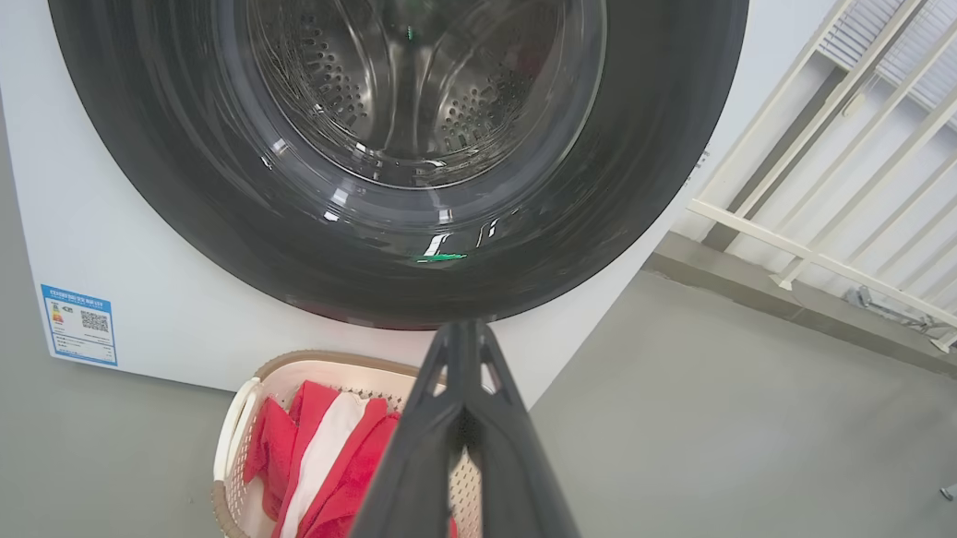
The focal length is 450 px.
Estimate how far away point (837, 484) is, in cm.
92.5
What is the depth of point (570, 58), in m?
0.35
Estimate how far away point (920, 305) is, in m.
1.63
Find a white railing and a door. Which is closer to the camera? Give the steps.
White railing: pixel (884, 172), depth ≈ 133.6 cm
Door: pixel (666, 125), depth ≈ 35.6 cm
Compare the depths: 35.6 < 133.6
Closer: door
